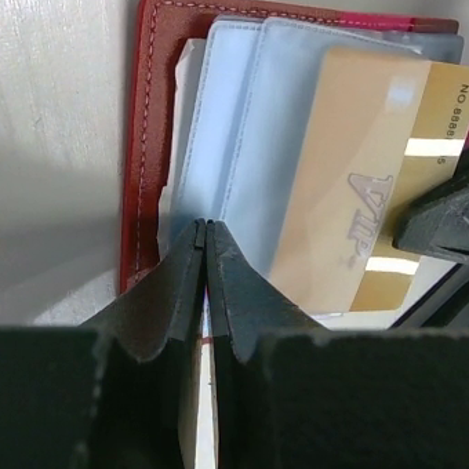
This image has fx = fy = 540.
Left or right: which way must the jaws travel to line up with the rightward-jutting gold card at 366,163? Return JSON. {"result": "right"}
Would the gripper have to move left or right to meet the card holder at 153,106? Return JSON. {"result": "left"}
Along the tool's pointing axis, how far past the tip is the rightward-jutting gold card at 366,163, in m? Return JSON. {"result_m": 0.016}
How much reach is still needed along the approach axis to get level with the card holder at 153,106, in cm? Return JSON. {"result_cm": 1.1}
